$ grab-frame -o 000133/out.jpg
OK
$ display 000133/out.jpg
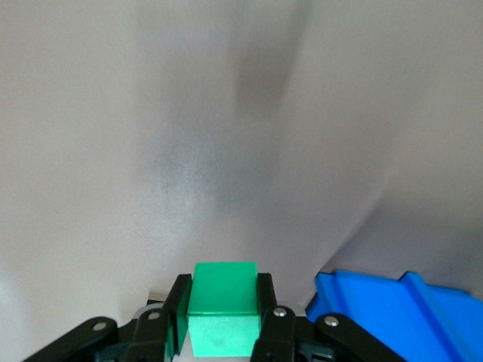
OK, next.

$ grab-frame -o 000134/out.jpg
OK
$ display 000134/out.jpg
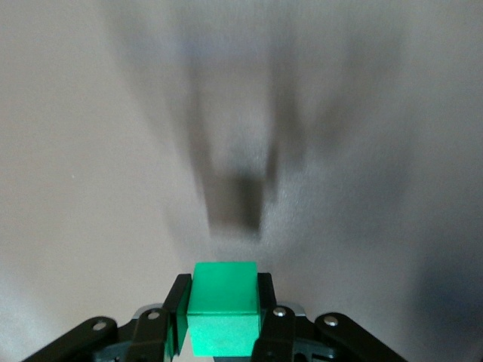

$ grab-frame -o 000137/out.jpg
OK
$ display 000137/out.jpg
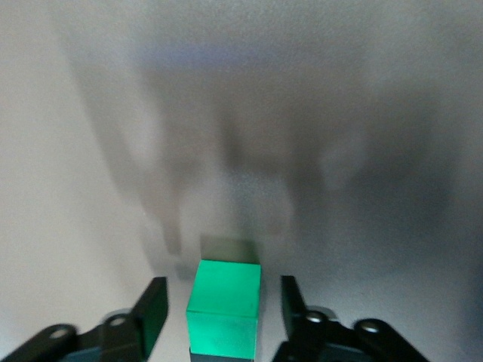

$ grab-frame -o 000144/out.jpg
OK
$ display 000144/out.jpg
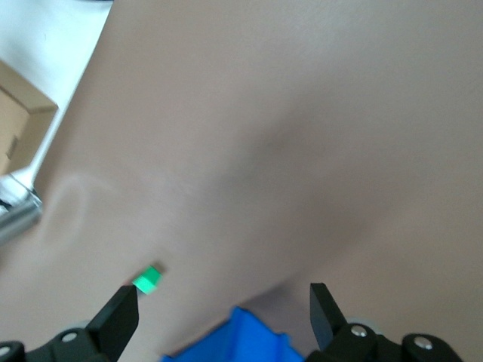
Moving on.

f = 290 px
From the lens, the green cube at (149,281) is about 614 millimeters away.
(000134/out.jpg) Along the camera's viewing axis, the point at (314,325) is 114 millimeters out.
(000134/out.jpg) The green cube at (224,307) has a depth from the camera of 138 millimeters.
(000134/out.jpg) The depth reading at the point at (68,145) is 179 millimeters.
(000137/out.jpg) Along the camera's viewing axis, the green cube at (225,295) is 145 millimeters out.
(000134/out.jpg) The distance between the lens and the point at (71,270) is 234 millimeters.
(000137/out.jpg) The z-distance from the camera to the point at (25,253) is 184 millimeters.
